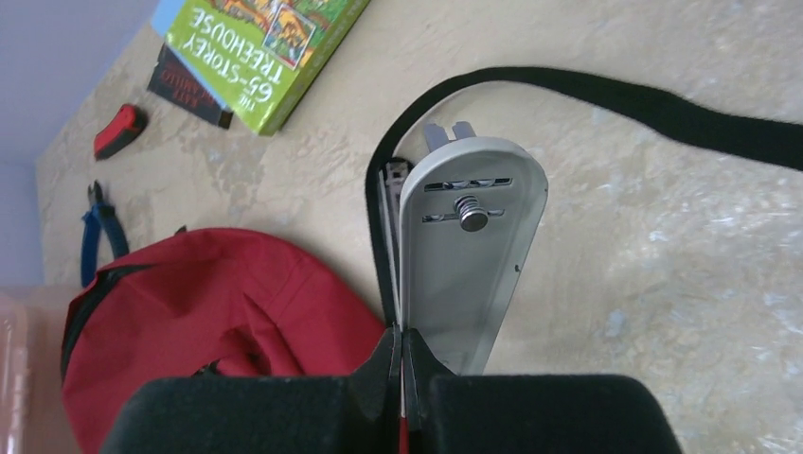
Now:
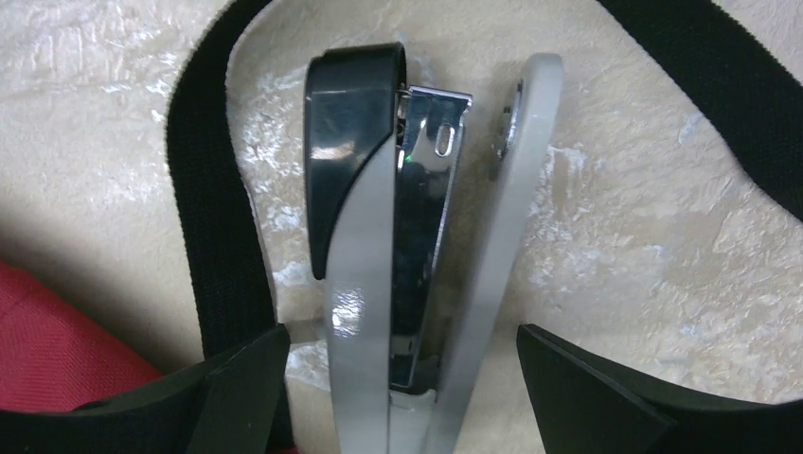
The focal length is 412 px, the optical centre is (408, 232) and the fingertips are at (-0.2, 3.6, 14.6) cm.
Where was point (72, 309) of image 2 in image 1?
[335, 279]
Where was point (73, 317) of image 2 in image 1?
[335, 282]
